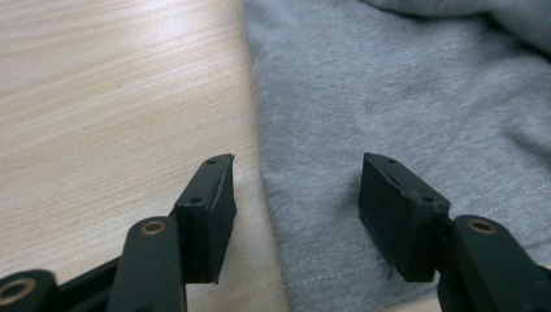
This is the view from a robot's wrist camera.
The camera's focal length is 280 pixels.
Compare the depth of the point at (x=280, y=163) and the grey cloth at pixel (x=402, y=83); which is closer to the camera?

Of the two, the point at (x=280, y=163) and the grey cloth at pixel (x=402, y=83), the one nearest the camera is the point at (x=280, y=163).

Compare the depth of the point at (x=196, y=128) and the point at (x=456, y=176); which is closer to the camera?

Of the two, the point at (x=196, y=128) and the point at (x=456, y=176), the one nearest the camera is the point at (x=456, y=176).

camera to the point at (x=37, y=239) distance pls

The point at (x=37, y=239) has a depth from the camera of 0.103m.

